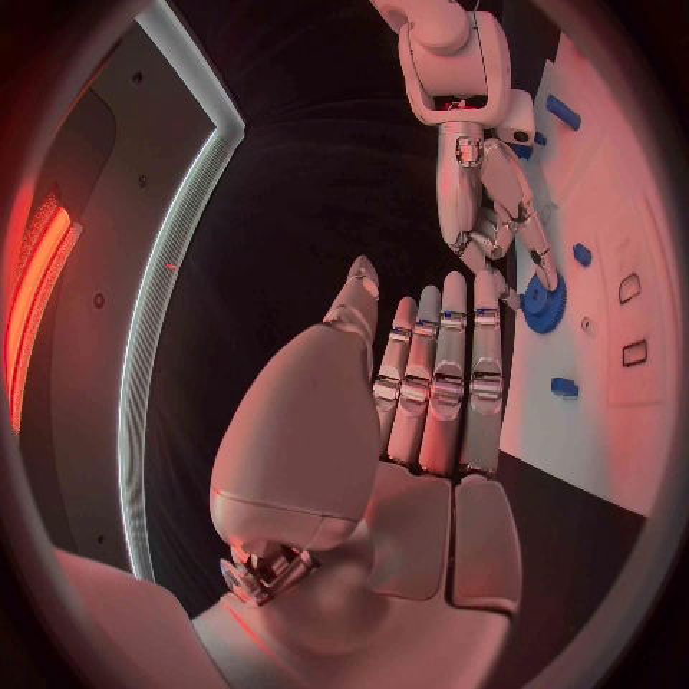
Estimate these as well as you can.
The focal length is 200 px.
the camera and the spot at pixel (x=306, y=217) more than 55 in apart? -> No.
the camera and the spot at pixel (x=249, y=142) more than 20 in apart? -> Yes.
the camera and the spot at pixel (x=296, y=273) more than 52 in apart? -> No.
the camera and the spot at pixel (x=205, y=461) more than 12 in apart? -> Yes.
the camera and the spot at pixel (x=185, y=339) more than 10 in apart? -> Yes.
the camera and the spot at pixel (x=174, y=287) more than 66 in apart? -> No.
